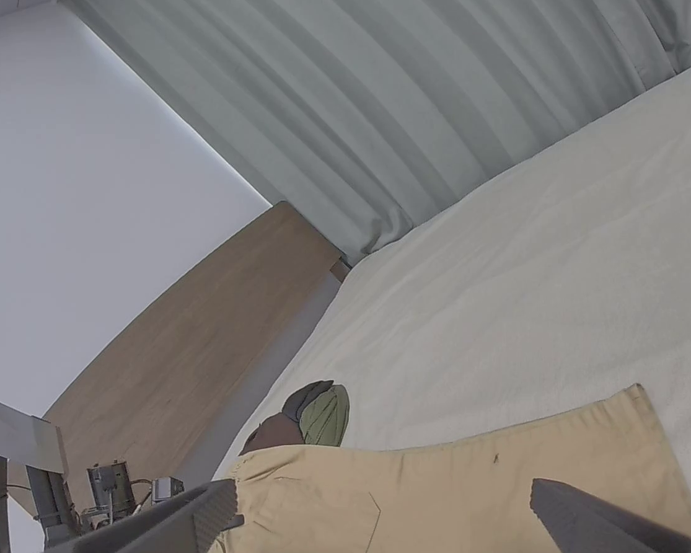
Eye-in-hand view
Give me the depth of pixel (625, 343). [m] I'd say 0.237 m.
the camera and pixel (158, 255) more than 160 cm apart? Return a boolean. false
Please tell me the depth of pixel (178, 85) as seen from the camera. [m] Depth: 1.325 m.
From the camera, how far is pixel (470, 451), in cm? 27.2 cm, roughly.
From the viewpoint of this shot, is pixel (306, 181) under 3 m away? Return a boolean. true
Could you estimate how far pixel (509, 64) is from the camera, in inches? Close to 33.1 in.
